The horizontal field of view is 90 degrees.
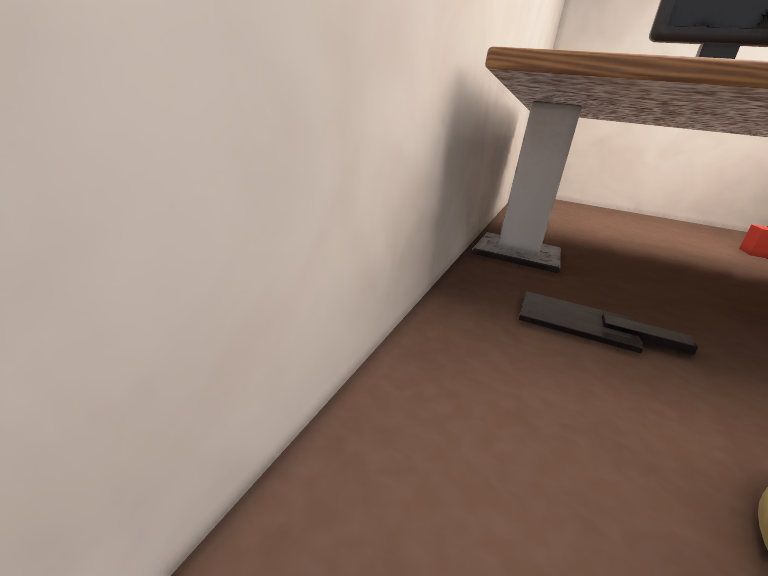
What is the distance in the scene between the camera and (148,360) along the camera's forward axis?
36.2 cm

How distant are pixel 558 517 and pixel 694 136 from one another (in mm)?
4082

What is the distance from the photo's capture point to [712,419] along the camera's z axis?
0.884m

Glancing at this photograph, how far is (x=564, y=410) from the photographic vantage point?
0.852 meters

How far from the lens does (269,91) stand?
416mm

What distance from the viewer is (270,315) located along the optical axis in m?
0.525

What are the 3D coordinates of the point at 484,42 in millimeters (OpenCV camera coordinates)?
(315, -771, 1210)

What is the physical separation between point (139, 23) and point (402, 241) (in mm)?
728

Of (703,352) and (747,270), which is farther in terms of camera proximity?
(747,270)

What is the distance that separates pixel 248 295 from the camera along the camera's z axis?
0.471 metres

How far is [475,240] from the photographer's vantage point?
2100 mm

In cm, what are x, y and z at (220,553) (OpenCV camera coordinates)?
(-21.3, 34.6, 50.2)

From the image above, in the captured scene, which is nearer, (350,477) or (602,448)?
(350,477)

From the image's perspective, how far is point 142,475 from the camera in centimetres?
39.1

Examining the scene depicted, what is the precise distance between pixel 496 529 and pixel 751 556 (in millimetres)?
392

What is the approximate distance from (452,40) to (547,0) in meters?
2.024

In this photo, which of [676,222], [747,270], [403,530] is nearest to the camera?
[403,530]

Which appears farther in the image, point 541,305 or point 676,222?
point 676,222

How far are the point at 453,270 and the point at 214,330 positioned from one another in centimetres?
128.0

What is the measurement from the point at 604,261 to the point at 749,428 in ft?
4.174

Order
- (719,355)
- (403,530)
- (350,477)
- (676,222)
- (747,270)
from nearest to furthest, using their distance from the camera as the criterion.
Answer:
(403,530), (350,477), (719,355), (747,270), (676,222)

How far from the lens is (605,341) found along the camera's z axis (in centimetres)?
115.0

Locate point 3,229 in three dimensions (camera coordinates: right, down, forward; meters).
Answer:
(-0.236, -0.036, 0.239)
